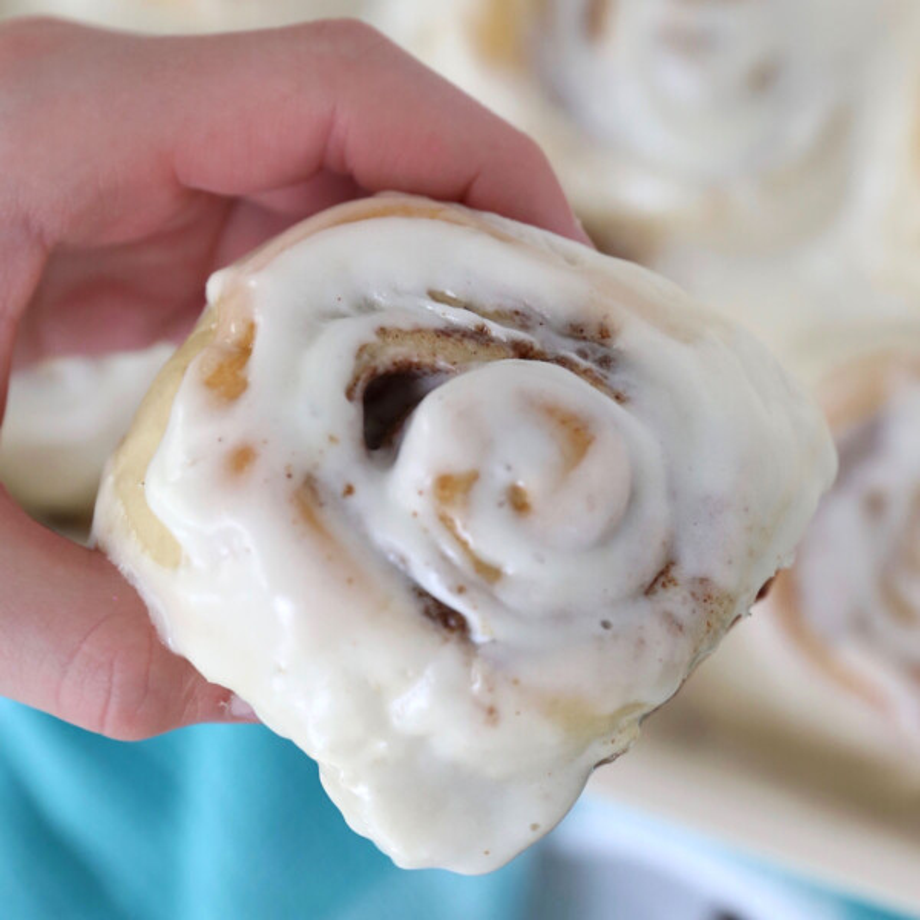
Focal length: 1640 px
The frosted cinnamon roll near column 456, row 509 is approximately 9.8 cm in width.
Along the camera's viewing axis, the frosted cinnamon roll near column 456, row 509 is 21.7 cm out.
